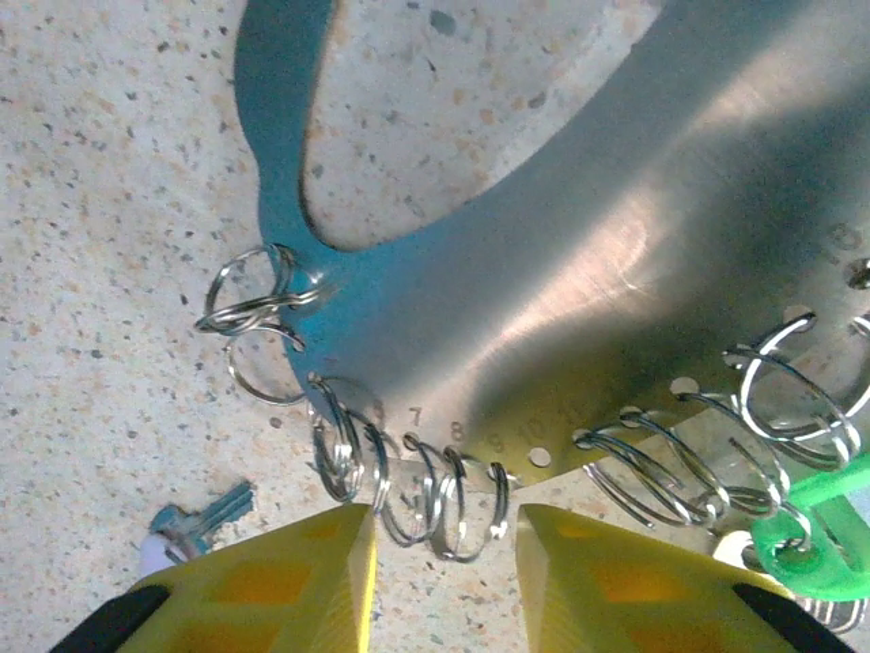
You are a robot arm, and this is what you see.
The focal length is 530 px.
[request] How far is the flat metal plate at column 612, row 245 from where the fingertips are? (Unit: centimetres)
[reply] About 5.8 centimetres.
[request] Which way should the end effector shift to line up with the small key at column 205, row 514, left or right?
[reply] Left for the small key at column 205, row 514.
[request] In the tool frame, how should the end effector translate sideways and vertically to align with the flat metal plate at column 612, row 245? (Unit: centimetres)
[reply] The gripper should go 2.9 centimetres to the right and 4.5 centimetres up.
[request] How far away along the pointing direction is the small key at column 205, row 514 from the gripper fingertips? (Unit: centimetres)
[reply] Approximately 4.8 centimetres.
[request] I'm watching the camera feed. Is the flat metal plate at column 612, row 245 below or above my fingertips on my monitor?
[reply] The flat metal plate at column 612, row 245 appears above the fingertips in the picture.
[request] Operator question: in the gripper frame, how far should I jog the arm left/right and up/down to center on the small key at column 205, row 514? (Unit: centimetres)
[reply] To center the small key at column 205, row 514 on the tool axis, the gripper moves 7.0 centimetres to the left and 4.5 centimetres down.
